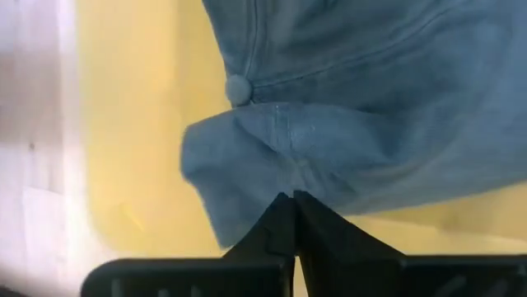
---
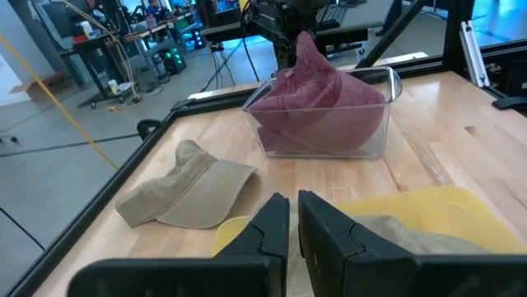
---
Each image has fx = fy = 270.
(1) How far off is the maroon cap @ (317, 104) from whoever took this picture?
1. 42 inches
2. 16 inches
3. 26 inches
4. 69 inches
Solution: 2.
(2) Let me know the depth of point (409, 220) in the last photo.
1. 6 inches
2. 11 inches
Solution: 2.
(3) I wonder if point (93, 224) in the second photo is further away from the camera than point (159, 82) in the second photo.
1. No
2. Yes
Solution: 1.
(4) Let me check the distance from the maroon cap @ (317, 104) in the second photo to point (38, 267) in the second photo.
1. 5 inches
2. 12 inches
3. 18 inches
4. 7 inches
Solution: 3.
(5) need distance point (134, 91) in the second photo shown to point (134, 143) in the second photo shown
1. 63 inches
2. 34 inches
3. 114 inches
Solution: 1.
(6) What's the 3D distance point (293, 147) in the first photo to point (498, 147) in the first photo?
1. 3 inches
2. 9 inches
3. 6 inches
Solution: 1.
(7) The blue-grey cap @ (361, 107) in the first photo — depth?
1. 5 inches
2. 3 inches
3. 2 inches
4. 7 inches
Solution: 1.
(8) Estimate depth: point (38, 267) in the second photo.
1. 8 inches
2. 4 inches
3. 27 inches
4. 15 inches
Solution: 4.
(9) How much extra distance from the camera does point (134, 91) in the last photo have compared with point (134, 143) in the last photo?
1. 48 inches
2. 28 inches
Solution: 1.
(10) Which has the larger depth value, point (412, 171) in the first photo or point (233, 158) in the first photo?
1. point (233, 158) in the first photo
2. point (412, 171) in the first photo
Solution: 1.
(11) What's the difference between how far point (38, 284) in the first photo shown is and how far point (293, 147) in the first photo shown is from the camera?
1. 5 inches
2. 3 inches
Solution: 1.
